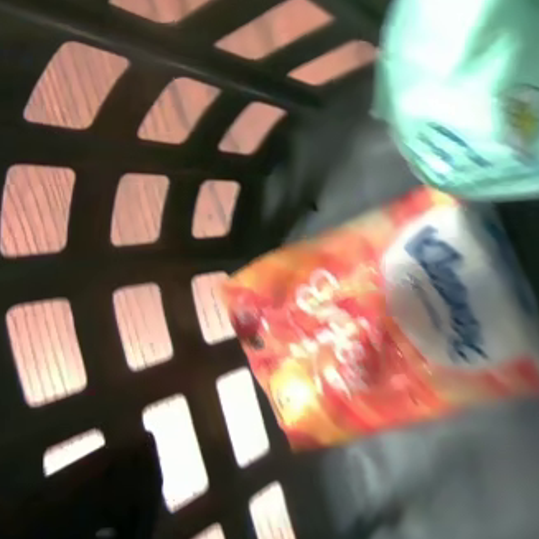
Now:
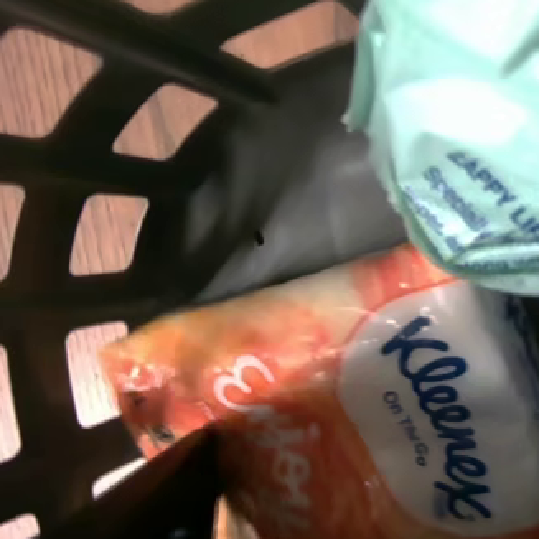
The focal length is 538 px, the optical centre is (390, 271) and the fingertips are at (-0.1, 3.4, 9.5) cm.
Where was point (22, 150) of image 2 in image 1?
[169, 153]
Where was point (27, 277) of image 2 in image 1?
[169, 239]
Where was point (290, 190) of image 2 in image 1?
[335, 169]
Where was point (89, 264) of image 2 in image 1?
[204, 230]
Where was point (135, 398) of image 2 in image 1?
[242, 314]
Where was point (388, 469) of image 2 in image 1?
[415, 335]
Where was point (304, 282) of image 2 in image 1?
[354, 218]
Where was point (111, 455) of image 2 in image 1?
[224, 362]
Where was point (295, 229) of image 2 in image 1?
[340, 197]
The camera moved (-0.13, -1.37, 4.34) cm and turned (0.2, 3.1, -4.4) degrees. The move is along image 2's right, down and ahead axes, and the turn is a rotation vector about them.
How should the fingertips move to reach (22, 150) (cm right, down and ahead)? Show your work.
Same point in image 1: (169, 153)
Lens distortion: small
With the camera's turn undone = (169, 153) rotated by (-0.2, -3.1, 4.4) degrees = (144, 134)
Disparity in x = 144 - 22 = 122 px
Pixels from centre = 144 - 390 = -246 px
Depth = (focal length × move right - pixels from centre × move ahead) / disparity = (538 × (-0.13) - (-246) × 4.34) / 122 = (-69.94 - (-1067.64)) / 122 = 997.7 / 122 = 8.2 cm
Right of the camera = (x - centre x) × depth / focal length = (22 - 390) × 8.2 / 538 = -5.6 cm
Down from the camera = (y - centre y) × depth / focal length = (150 - 271) × 8.2 / 538 = -1.8 cm
From the fingertips = (right, down, depth) - fingertips = (-5.6, -1.8, 8.2) - (-0.1, 3.4, 9.5) = (-5.5, -5.2, -1.3) cm
If I closed now, would that point be between the fingertips? no
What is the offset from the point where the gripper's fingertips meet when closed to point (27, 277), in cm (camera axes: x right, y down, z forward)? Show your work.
Same point in image 1: (169, 239)
Lens distortion: small
With the camera's turn undone = (169, 239) rotated by (-0.2, -3.1, 4.4) degrees = (137, 222)
Disparity in x = 137 - 27 = 110 px
Pixels from centre = 137 - 390 = -253 px
Depth = (focal length × move right - pixels from centre × move ahead) / disparity = (538 × (-0.13) - (-253) × 4.34) / 110 = (-69.94 - (-1098.02)) / 110 = 1028.08 / 110 = 9.3 cm
Right of the camera = (x - centre x) × depth / focal length = (27 - 390) × 9.3 / 538 = -6.3 cm
Down from the camera = (y - centre y) × depth / focal length = (277 - 271) × 9.3 / 538 = 0.1 cm
From the fingertips = (right, down, depth) - fingertips = (-6.3, 0.1, 9.3) - (-0.1, 3.4, 9.5) = (-6.2, -3.3, -0.2) cm
If I closed now, would that point be between the fingertips? no
